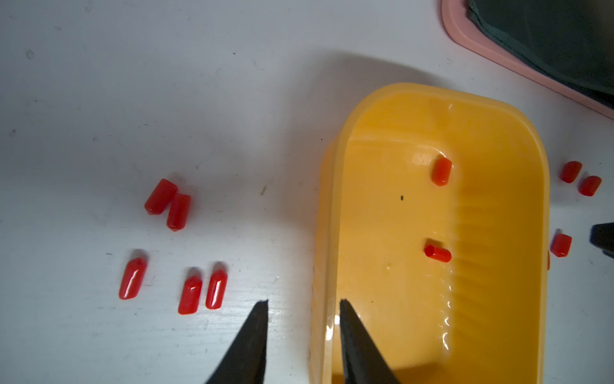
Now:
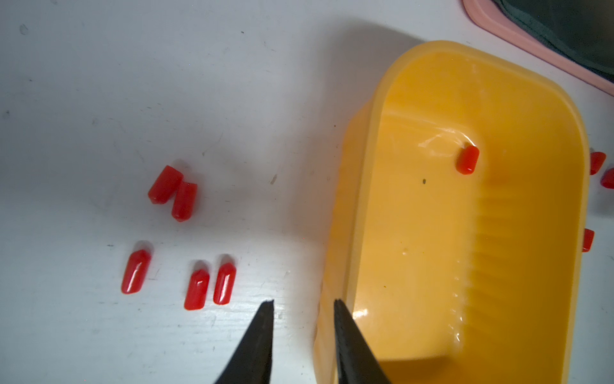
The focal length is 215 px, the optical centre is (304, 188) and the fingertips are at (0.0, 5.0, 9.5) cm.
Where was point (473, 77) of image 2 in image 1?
[439, 107]
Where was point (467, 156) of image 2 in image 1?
[441, 169]
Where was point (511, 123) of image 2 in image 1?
[480, 139]
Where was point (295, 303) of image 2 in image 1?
[283, 307]
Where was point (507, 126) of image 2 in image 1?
[478, 141]
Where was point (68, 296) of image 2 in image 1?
[69, 302]
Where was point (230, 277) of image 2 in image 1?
[221, 283]
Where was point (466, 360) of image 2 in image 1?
[455, 365]
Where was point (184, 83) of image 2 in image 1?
[179, 101]
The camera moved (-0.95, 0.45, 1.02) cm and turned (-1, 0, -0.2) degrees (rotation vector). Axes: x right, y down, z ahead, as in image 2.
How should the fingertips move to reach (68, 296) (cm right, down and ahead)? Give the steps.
Match in image 1: (69, 302)
Lens distortion: small
Corrected for the turn = (69, 302) rotated by (1, 0, 0.2) degrees = (71, 296)
Disparity in x = 71 − 68 = 3 px, too small to triangulate
Estimated depth ≈ 13.3 cm
Right of the camera ≈ -14.6 cm
Down from the camera ≈ 6.3 cm
Offset = (right, down, depth) − fingertips = (-14.6, 6.3, 13.3) − (0.0, 5.0, 9.5) = (-14.6, 1.3, 3.8) cm
Between the fingers? no
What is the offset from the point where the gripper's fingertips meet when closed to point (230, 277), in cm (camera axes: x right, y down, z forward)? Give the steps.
Match in image 1: (221, 283)
Lens distortion: small
Corrected for the turn = (221, 283) rotated by (1, 0, 0.2) degrees = (221, 278)
Disparity in x = 221 − 230 = -9 px, too small to triangulate
Estimated depth ≈ 14.6 cm
Right of the camera ≈ -5.0 cm
Down from the camera ≈ 5.6 cm
Offset = (right, down, depth) − fingertips = (-5.0, 5.6, 14.6) − (0.0, 5.0, 9.5) = (-5.0, 0.6, 5.1) cm
Between the fingers? no
